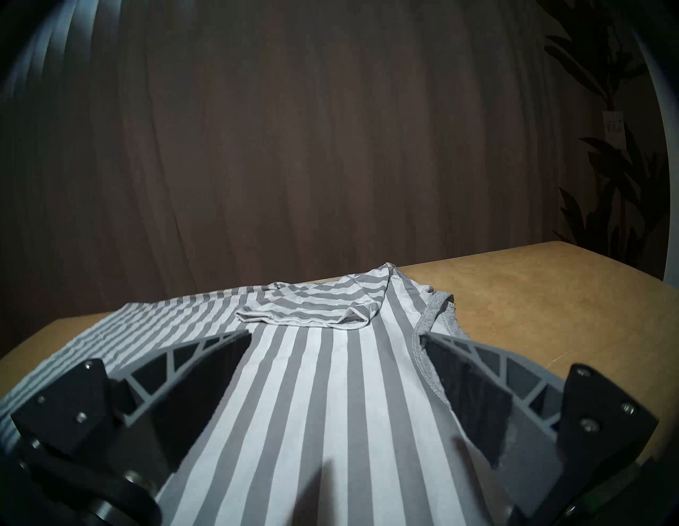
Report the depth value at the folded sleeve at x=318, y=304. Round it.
37 cm
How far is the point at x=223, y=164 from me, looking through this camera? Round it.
93 cm
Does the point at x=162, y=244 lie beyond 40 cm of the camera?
yes
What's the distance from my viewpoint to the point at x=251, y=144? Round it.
90 cm
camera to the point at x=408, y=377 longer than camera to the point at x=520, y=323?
no
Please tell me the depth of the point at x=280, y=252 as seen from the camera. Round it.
101 cm
